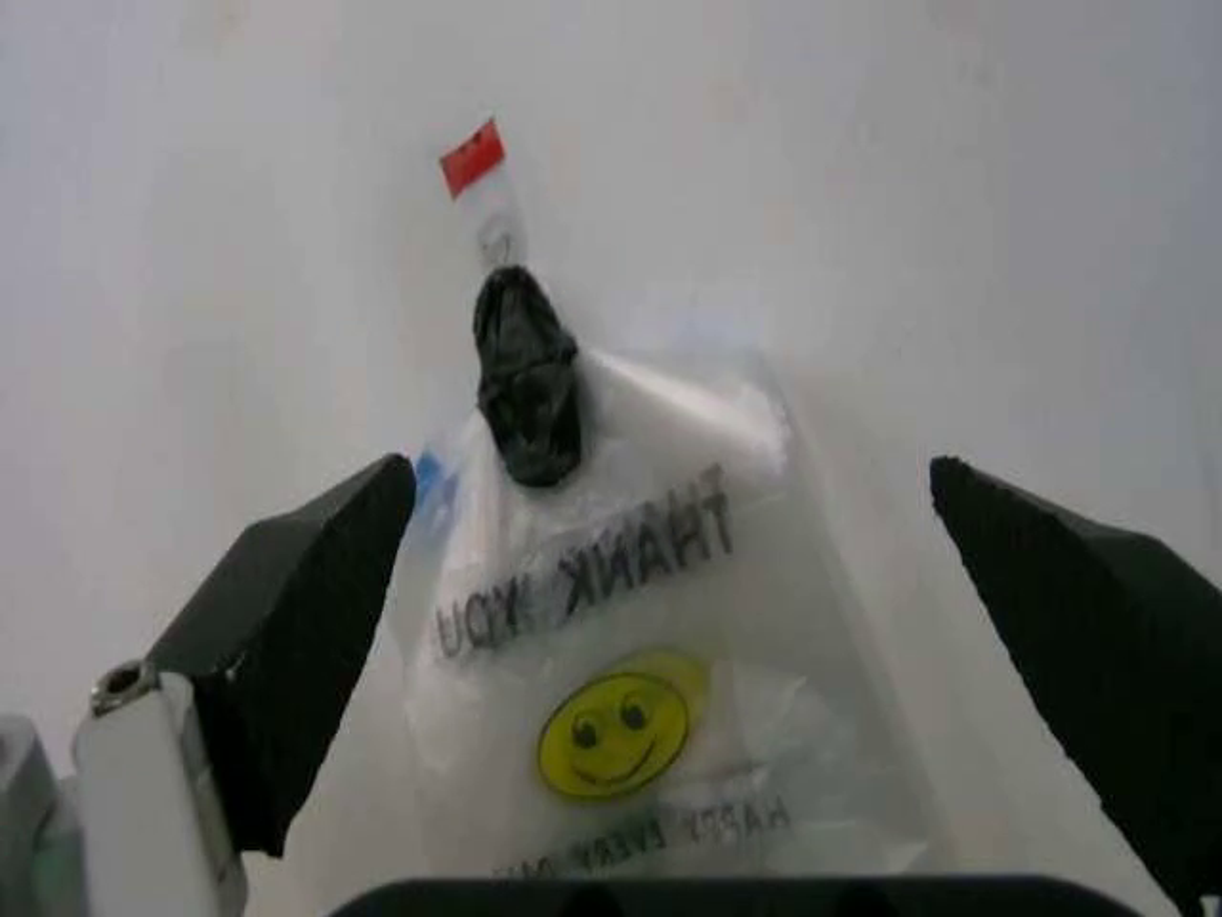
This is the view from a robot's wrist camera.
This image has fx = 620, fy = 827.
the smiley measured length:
12.9 cm
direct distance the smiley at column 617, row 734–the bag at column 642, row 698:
2.6 cm
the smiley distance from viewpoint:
42.4 cm
